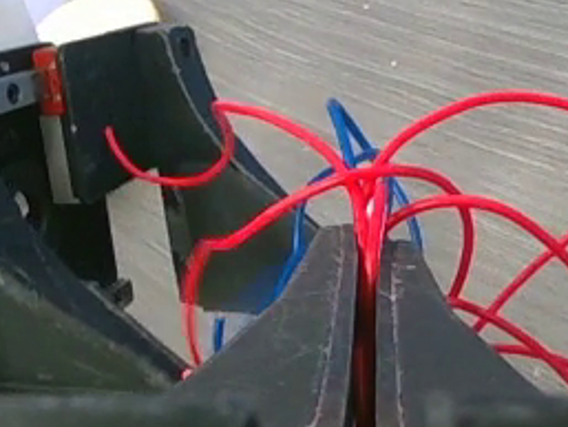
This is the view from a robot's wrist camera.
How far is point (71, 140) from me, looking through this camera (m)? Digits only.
0.268
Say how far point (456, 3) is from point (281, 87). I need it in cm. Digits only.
12.5
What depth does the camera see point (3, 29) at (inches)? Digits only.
10.2
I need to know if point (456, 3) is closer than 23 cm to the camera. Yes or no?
No.
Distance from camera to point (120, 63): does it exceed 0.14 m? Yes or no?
Yes.
